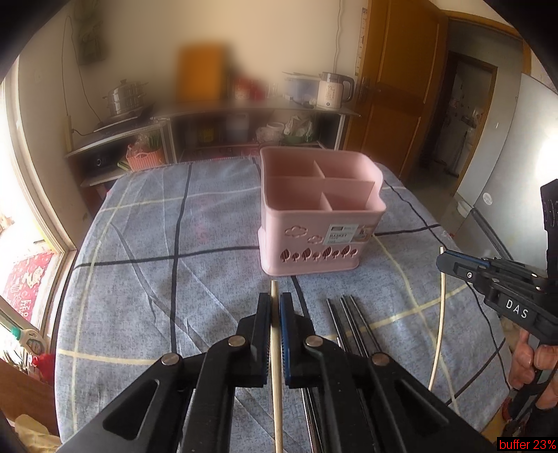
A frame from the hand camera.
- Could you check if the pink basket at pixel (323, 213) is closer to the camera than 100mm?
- No
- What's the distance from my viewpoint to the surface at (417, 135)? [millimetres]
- 1335mm
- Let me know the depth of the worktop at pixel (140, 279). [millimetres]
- 261mm
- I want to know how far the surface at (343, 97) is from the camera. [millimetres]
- 1017mm
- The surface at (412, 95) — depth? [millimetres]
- 1061mm
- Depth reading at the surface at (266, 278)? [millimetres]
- 287mm
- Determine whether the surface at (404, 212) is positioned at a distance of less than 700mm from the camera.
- Yes
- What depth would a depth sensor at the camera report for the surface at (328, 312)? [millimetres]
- 256mm
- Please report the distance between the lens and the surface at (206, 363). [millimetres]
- 64mm
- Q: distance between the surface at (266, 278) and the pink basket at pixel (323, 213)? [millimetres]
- 121mm
